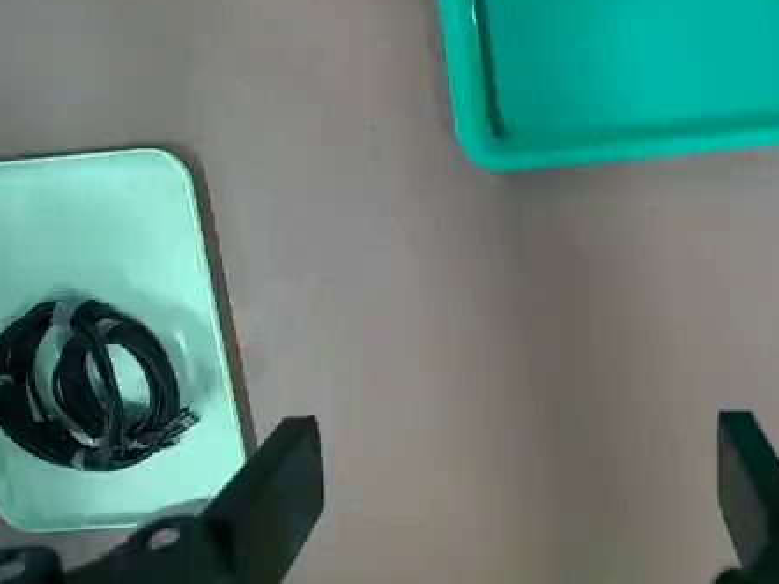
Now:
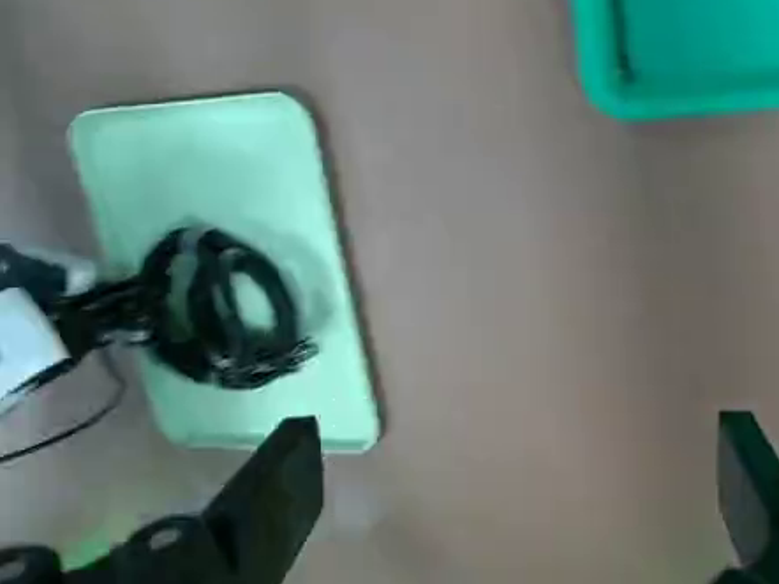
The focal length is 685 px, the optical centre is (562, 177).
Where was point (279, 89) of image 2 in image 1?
[156, 145]
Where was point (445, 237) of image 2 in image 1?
[327, 291]
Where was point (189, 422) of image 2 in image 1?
[39, 511]
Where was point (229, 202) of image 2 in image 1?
[102, 265]
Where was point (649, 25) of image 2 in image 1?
[516, 88]
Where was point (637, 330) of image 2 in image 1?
[515, 374]
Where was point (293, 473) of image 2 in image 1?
on the gripper
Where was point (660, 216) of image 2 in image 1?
[532, 262]
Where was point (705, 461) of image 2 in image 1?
[585, 499]
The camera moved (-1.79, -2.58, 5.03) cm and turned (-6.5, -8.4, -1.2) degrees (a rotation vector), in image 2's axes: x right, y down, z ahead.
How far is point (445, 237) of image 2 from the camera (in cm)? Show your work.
Match in image 1: (327, 291)
Lens distortion: small
With the camera's turn undone = (327, 291) rotated by (6.5, 8.4, 1.2) degrees = (435, 206)
Shift in y = 206 - 237 = -31 px
Pixels from centre = 206 - 177 = 29 px
Depth = (focal length * move down - pixels from centre * move ahead) / shift = (685 * (-2.58) - 29 * 5.03) / (-31) = (-1767.3 - 145.87) / (-31) = -1913.17 / (-31) = 61.7 cm
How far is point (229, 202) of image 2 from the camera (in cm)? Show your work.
Match in image 1: (102, 265)
Lens distortion: small
With the camera's turn undone = (102, 265) rotated by (6.5, 8.4, 1.2) degrees = (237, 175)
Shift in y = 175 - 202 = -27 px
Pixels from centre = 175 - 177 = -2 px
Depth = (focal length * move down - pixels from centre * move ahead) / shift = (685 * (-2.58) - (-2) * 5.03) / (-27) = (-1767.3 - (-10.06)) / (-27) = -1757.24 / (-27) = 65.1 cm
